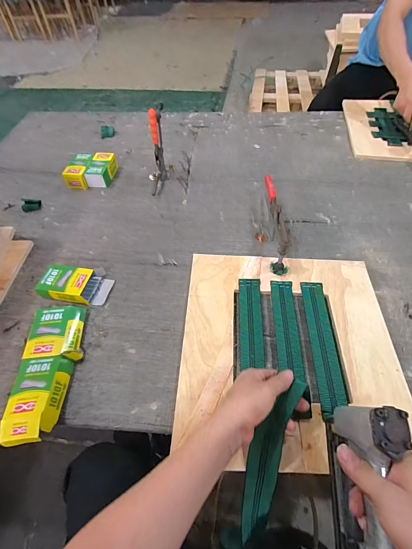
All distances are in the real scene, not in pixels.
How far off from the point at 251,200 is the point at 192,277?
34.2cm

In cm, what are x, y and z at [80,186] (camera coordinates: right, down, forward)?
(-39.1, -27.5, 89.7)

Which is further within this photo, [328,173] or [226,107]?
[226,107]

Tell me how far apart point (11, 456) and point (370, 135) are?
1605mm

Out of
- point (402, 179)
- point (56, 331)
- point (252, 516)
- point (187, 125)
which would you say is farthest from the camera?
point (187, 125)

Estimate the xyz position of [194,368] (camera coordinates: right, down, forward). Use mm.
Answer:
(-22, 176, 540)

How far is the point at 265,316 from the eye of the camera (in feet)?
2.007

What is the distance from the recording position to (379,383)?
1.675ft

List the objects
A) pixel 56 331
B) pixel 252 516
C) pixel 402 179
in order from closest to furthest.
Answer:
1. pixel 252 516
2. pixel 56 331
3. pixel 402 179

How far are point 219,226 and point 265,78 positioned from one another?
226.9 centimetres

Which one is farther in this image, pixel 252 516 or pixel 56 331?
pixel 56 331

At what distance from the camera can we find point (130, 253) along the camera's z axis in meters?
0.745

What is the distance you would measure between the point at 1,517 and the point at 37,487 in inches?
4.36

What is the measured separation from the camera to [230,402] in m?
0.395

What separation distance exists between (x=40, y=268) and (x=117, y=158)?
50.3 centimetres

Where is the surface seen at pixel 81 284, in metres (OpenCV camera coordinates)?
(-0.276, 0.023, 0.641)

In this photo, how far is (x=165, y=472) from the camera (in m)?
0.340

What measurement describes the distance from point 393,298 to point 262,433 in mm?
421

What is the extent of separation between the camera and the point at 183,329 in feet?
1.952

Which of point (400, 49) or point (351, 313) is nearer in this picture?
point (351, 313)

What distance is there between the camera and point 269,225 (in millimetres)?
782

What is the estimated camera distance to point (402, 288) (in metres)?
0.645

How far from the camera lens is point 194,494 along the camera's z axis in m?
0.338
